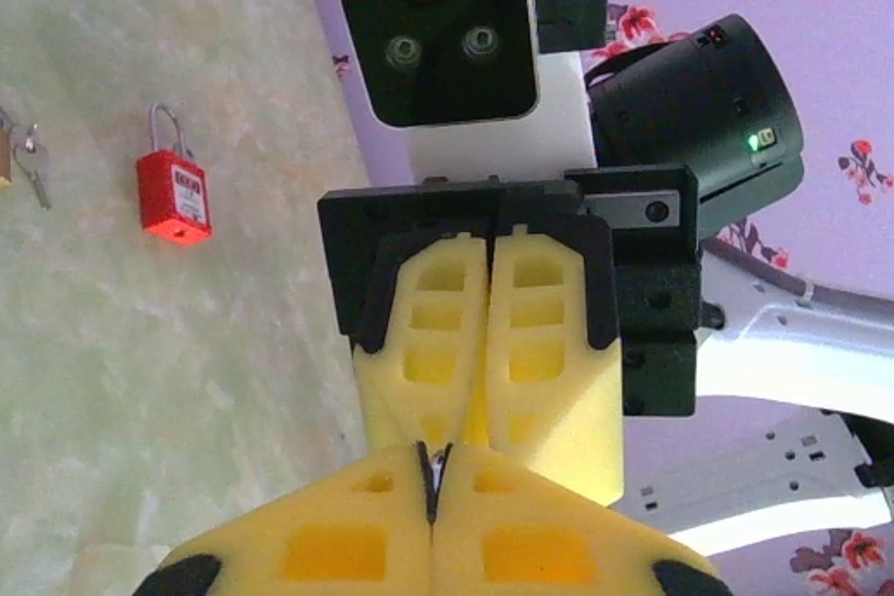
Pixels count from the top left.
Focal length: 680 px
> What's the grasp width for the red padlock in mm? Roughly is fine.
39mm
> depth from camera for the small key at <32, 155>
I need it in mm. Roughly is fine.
316mm
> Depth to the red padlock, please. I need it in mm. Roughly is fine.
383mm
